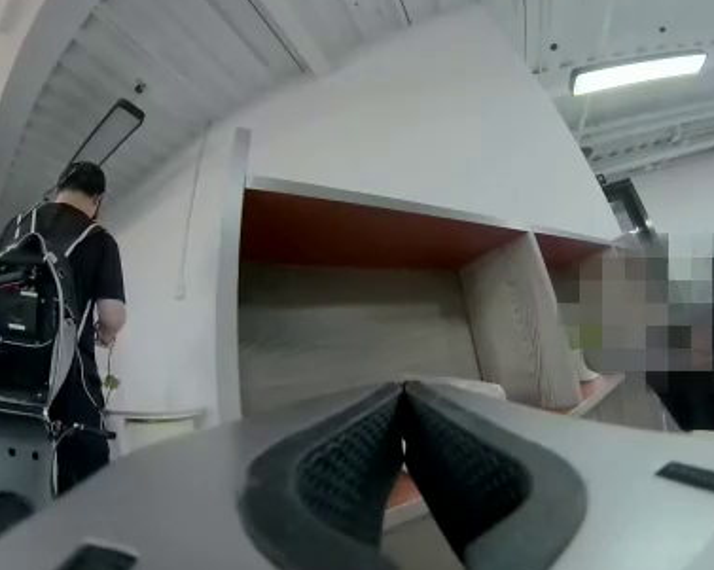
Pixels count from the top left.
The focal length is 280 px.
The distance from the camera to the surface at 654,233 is 91 inches.
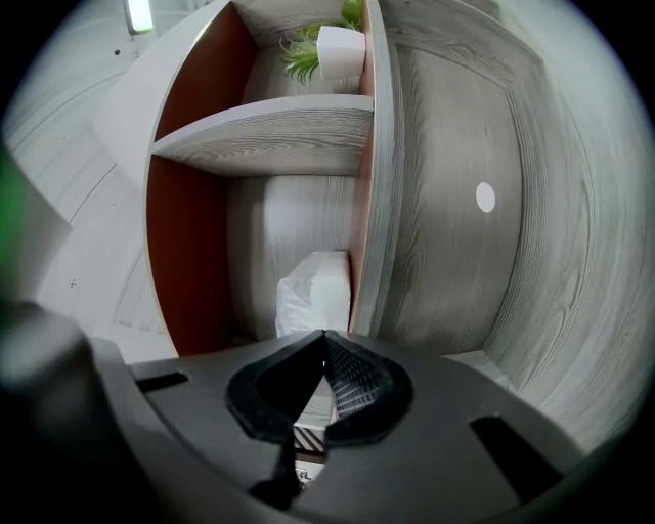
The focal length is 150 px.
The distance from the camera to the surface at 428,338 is 9 inches.
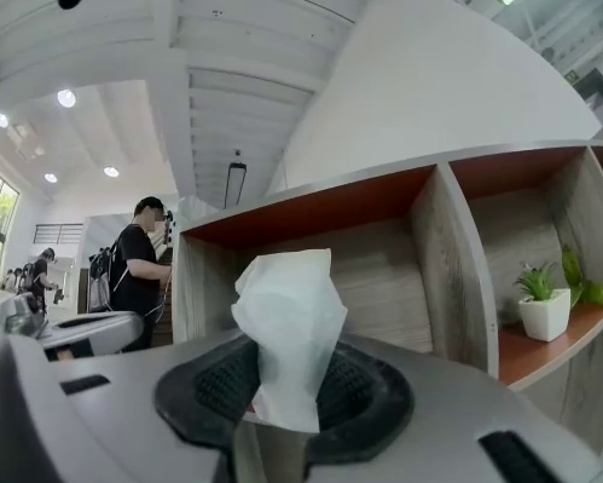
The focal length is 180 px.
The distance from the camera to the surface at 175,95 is 41 inches.
